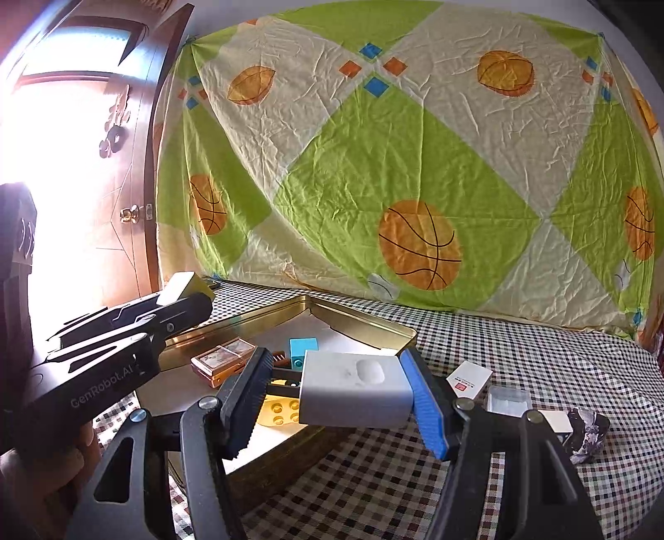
[request] What is the depth value of the spot at <139, 322>?
[A] 19.8 cm [B] 10.0 cm
[reply] [B] 10.0 cm
[request] From the camera, how far is the spot at <133, 283>?
[A] 125.2 cm [B] 75.0 cm [C] 209.1 cm [D] 349.1 cm
[reply] [B] 75.0 cm
[request] At what distance from the camera does the spot at <249, 101> appear?
[A] 45.5 cm [B] 96.9 cm
[reply] [A] 45.5 cm
[request] what depth is the spot at <428, 154> at
[A] 38.1 cm [B] 8.6 cm [C] 80.3 cm [D] 18.1 cm
[reply] [A] 38.1 cm
